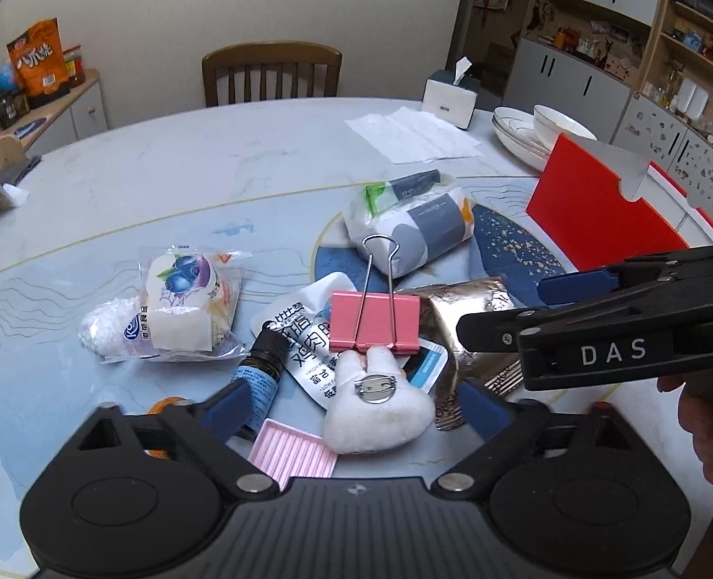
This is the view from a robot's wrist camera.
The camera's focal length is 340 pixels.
<question>What's the z-distance of the pink binder clip at column 373, row 322 from the camera? Report lengths in cm. Use a full sentence.</question>
<answer>Looking through the camera, the pink binder clip at column 373, row 322 is about 19.0 centimeters away.</answer>
<question>the depth at the round bench at column 222, row 145? Report lengths in cm. Use a full sentence.</question>
<answer>Along the camera's viewing axis, the round bench at column 222, row 145 is 38.2 centimeters out.</answer>
<question>Estimate how far from the lens the point at column 547, row 441 is. Report lengths in cm. Use a full sentence.</question>
<answer>From the look of it, the point at column 547, row 441 is 7.8 centimeters from the camera.</answer>
<question>Estimate the camera's range to the red box at column 597, row 214. Report lengths in cm. Use a full sentence.</question>
<answer>From where the picture was taken, the red box at column 597, row 214 is about 26.8 centimeters away.</answer>
<question>From where the camera stands, is the small dark bottle at column 262, row 366 or the white plush brooch at column 375, row 409 closer? Use a full sentence.</question>
<answer>Looking at the small dark bottle at column 262, row 366 and the white plush brooch at column 375, row 409, what sits nearer the lens is the white plush brooch.</answer>
<question>For the log: distance between the wrapped blueberry cake at column 176, row 306 and the point at column 544, row 299? Report lengths in cm. Use a full sentence.</question>
<answer>The estimated distance from the point at column 544, row 299 to the wrapped blueberry cake at column 176, row 306 is 22.4 centimeters.</answer>
